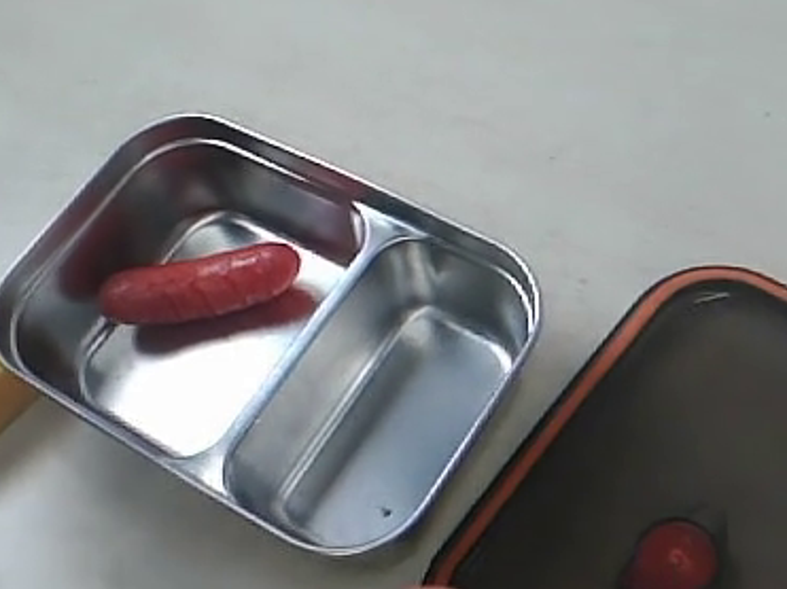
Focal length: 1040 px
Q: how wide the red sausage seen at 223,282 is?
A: My estimate is 2.7 centimetres.
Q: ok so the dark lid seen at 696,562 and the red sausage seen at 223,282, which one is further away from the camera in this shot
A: The red sausage is the farther one.
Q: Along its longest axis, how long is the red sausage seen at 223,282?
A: Roughly 9.7 centimetres.
